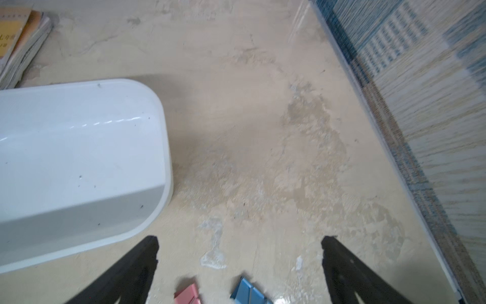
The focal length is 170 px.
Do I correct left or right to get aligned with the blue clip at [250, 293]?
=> right
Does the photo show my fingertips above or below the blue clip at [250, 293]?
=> above
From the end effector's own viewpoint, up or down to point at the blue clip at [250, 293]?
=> down
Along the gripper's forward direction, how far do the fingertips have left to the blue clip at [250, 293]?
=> 5.2 cm
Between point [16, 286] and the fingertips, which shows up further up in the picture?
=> the fingertips
